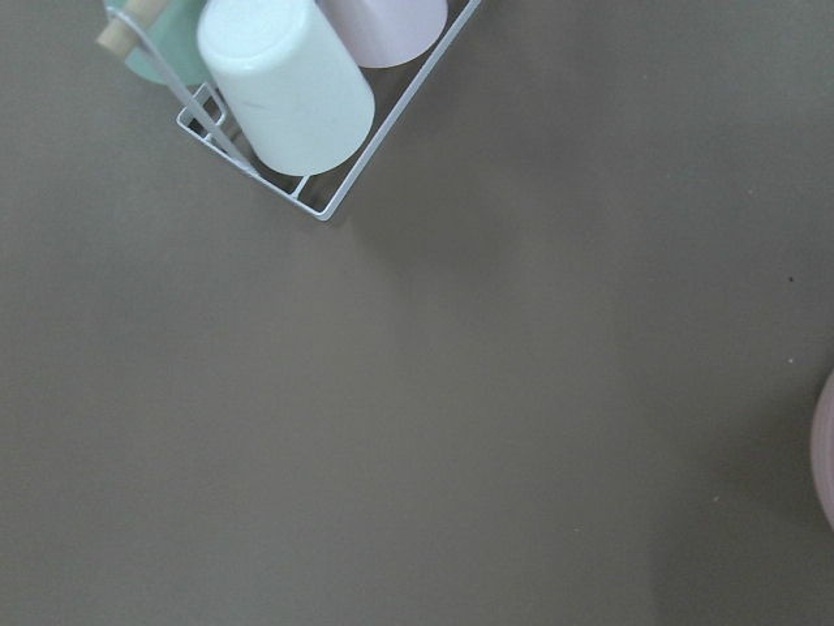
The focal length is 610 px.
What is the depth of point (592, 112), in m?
0.426
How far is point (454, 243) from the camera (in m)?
0.419
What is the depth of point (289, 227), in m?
0.429
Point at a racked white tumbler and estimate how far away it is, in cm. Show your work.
Location: (296, 91)
Endpoints: (229, 108), (341, 43)
Span in the image = √((341 − 229)² + (108 − 43)²) = 129 px
Physical span ≈ 6.4 cm
Depth = focal length × physical span / span in the image = 610 × 6.4 / 129 = 30.3 cm
